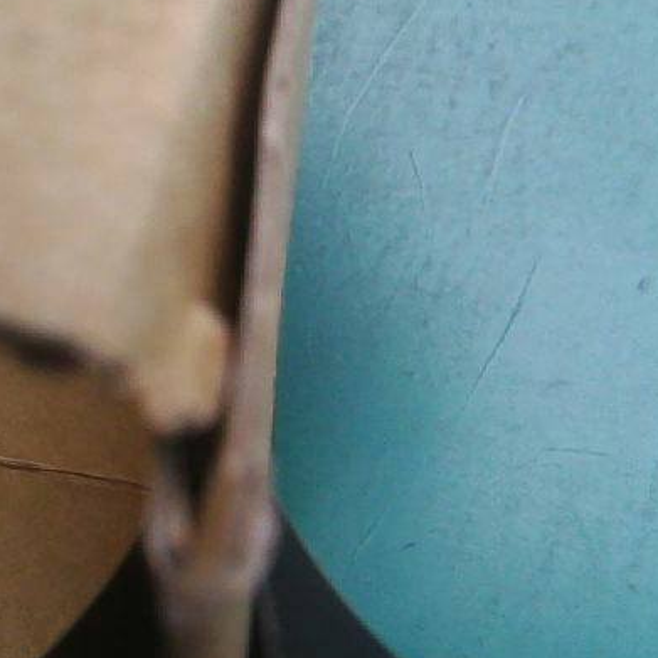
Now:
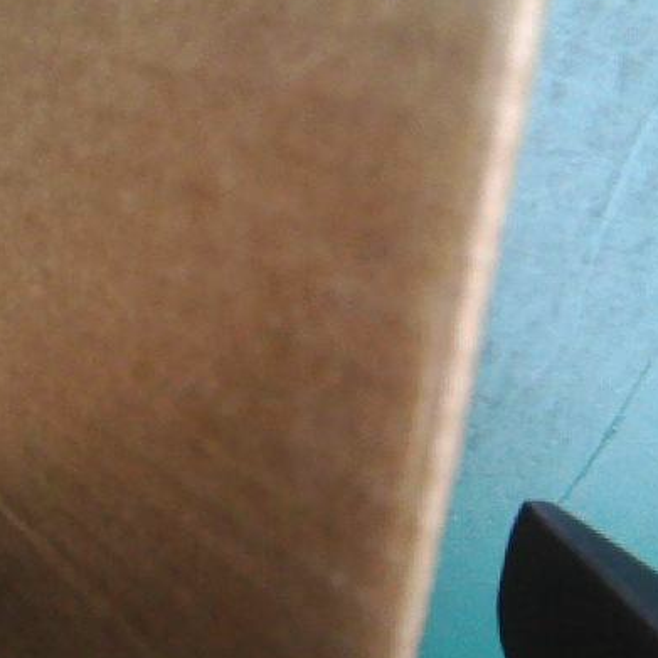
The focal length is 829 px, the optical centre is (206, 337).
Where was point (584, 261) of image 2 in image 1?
[483, 199]
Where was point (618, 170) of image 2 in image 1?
[496, 142]
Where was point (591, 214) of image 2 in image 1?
[483, 169]
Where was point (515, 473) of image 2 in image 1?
[455, 341]
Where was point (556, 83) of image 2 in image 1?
[451, 94]
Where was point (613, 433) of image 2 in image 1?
[516, 310]
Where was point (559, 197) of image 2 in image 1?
[462, 160]
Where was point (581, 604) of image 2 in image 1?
on the gripper
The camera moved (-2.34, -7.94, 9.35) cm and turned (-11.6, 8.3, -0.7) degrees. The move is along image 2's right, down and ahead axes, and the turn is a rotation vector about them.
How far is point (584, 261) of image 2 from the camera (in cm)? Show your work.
Match in image 1: (483, 199)
Lens distortion: small
Corrected for the turn = (483, 199) rotated by (11.6, -8.3, 0.7) degrees = (368, 29)
Shift in y = 29 − 261 = -232 px
Pixels from centre = 29 − 337 = -308 px
Depth = (focal length × move down − pixels from centre × move ahead) ÷ shift = (829 × (-7.94) − (-308) × 9.35) ÷ (-232) = (-6582.26 − (-2879.8)) ÷ (-232) = -3702.46 ÷ (-232) = 16.0 cm
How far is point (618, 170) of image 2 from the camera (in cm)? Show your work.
Match in image 1: (496, 142)
Lens distortion: small
Corrected for the turn = (496, 142) rotated by (11.6, -8.3, 0.7) degrees = (385, -32)
Shift in x = 385 − 618 = -233 px
Pixels from centre = 385 − 206 = 179 px
Depth = (focal length × move right − pixels from centre × move ahead) ÷ shift = (829 × (-2.34) − 179 × 9.35) ÷ (-233) = (-1939.86 − 1673.65) ÷ (-233) = -3613.51 ÷ (-233) = 15.5 cm
